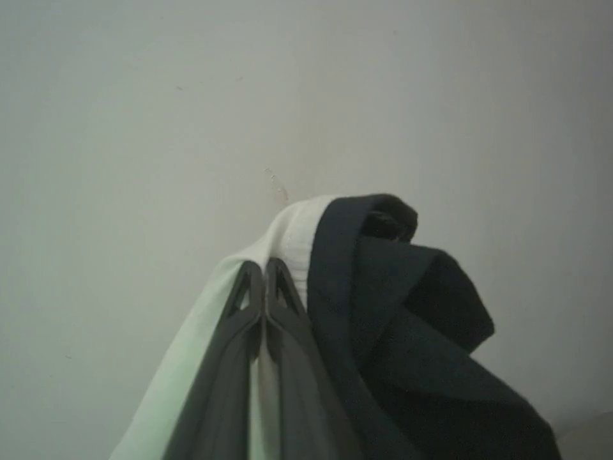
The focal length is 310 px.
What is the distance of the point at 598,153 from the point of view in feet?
1.926

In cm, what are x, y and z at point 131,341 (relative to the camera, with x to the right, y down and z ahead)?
(-23.4, 15.0, 40.0)

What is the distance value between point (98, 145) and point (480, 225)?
574mm

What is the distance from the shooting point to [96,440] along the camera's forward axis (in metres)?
0.398

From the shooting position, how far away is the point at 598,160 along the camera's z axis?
23.15 inches

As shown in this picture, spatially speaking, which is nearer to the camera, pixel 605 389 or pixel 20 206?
pixel 20 206

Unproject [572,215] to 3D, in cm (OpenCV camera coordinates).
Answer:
(46.1, -2.5, 58.1)

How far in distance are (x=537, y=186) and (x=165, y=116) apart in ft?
1.966

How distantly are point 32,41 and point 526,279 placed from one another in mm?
810

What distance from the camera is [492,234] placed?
540 millimetres

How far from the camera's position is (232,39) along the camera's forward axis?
1.353ft

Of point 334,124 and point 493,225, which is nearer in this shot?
point 334,124

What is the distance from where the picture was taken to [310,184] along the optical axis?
0.454 meters

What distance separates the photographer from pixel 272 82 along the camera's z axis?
43.0cm

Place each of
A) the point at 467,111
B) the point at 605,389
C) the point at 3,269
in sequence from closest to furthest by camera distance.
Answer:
the point at 3,269
the point at 467,111
the point at 605,389

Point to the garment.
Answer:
(397, 319)

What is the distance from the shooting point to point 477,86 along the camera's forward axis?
0.520 m

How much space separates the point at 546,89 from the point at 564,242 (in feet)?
0.869
